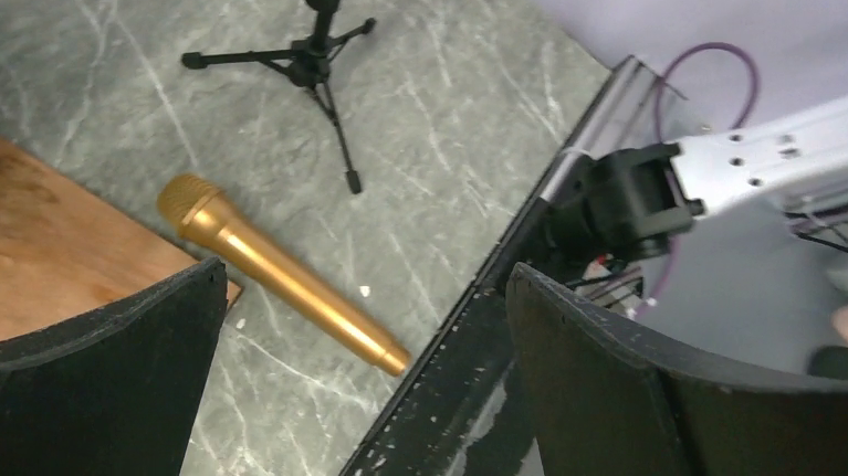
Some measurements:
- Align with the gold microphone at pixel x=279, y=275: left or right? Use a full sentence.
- The gold microphone at pixel x=279, y=275 lies to the gripper's left.
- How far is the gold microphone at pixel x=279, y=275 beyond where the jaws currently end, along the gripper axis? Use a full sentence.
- Along where the gripper points, the separation between its tips and the gold microphone at pixel x=279, y=275 is 11.5 centimeters.
